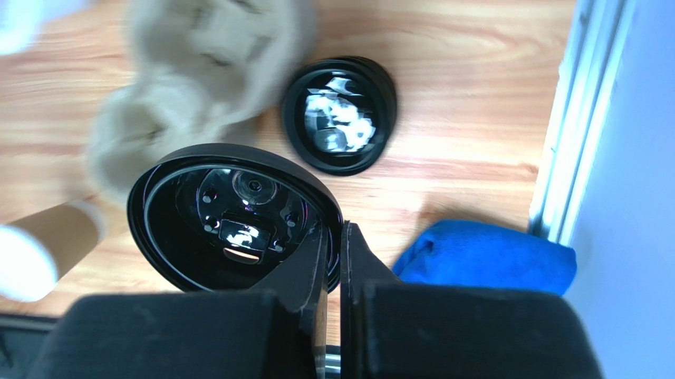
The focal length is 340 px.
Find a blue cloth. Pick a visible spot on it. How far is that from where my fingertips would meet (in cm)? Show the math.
Where the fingertips would meet: at (331, 227), depth ≈ 14.9 cm
Blue cloth: at (465, 254), depth ≈ 32.4 cm
Forward = object depth - fingertip depth = 32.4 - 14.9 = 17.5 cm
Right of the fingertips ≈ 12.7 cm
Down from the fingertips ≈ 4.6 cm
Distance = sqrt(forward^2 + right^2 + down^2) = sqrt(17.5^2 + 12.7^2 + 4.6^2) = 22.1 cm
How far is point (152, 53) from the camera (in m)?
0.235
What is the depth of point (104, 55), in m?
0.344
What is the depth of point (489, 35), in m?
0.288
